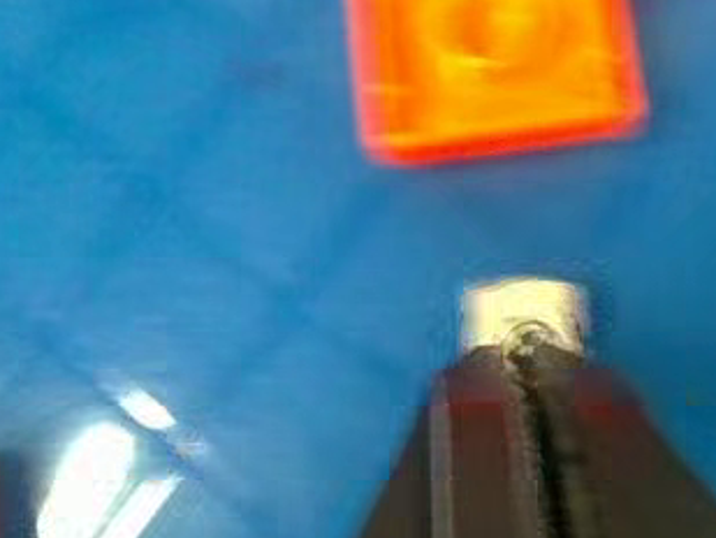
Query: Give me the difference in range between the spot at pixel (x=557, y=307) and the spot at pixel (x=483, y=406), the first being farther.
Result: From the viewpoint, the spot at pixel (x=557, y=307) is farther than the spot at pixel (x=483, y=406) by approximately 4.1 centimeters.
Query: Please tell me the depth of the battery at pixel (x=522, y=309) as seen from the camera.
Result: Along the camera's viewing axis, the battery at pixel (x=522, y=309) is 12.0 centimeters out.
Query: Let me know the depth of the spot at pixel (x=337, y=24).
Result: The camera is separated from the spot at pixel (x=337, y=24) by 13.5 centimeters.
Query: Please report the distance between the lens and the spot at pixel (x=256, y=474).
Result: The depth at the spot at pixel (x=256, y=474) is 12.6 centimeters.
Query: Where along the depth axis is the spot at pixel (x=388, y=233), counting from the camera?
Result: The distance from the camera to the spot at pixel (x=388, y=233) is 12.8 centimeters.
Query: Depth of the spot at pixel (x=123, y=177) from the viewer?
Result: The distance between the camera and the spot at pixel (x=123, y=177) comes out to 13.6 centimeters.
